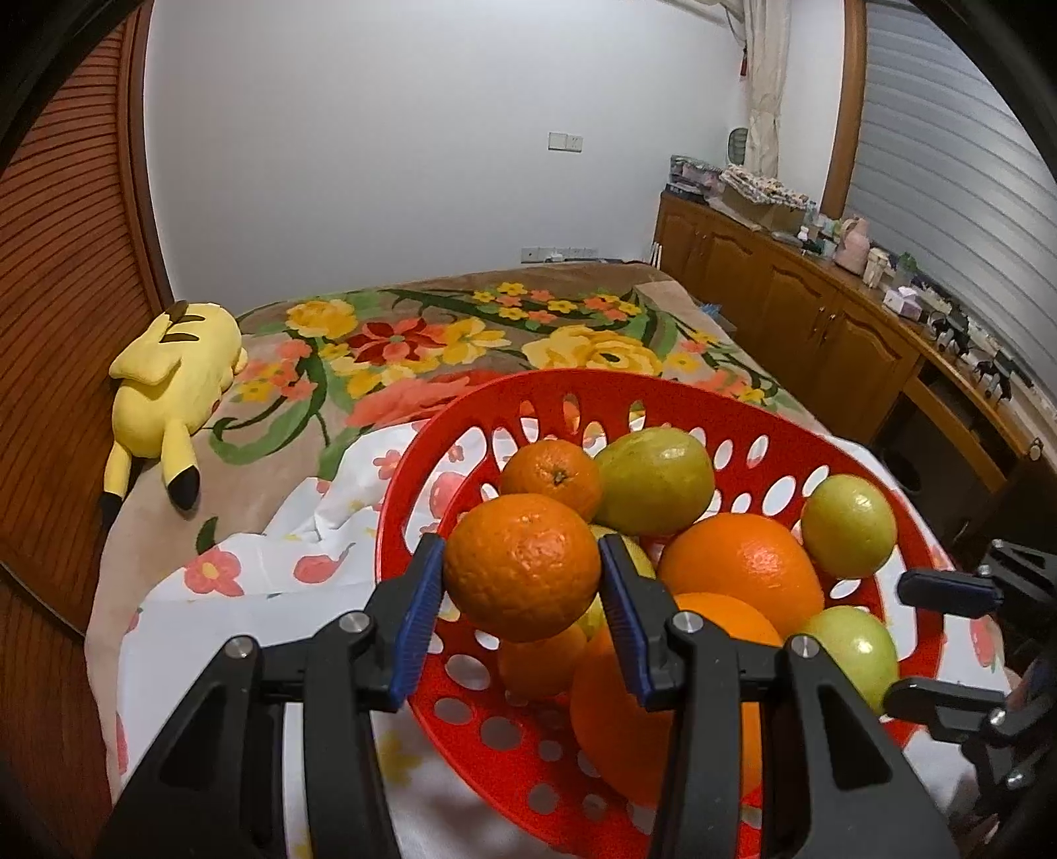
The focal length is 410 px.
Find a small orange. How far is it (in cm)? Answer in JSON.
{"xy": [522, 565], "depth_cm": 9.9}
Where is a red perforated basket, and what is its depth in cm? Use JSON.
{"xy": [548, 744], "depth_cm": 12.2}
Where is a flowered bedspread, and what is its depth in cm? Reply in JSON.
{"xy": [339, 368], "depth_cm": 82.8}
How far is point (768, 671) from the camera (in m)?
0.06
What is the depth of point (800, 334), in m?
1.26
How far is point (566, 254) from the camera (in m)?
1.97
